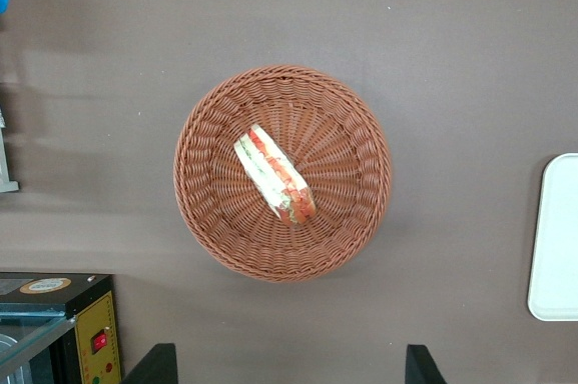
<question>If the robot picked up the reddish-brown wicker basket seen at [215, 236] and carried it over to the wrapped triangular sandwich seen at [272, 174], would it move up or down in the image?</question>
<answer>up</answer>
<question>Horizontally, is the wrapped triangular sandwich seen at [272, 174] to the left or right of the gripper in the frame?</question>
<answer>left</answer>
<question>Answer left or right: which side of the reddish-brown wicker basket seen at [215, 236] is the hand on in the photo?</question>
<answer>right</answer>
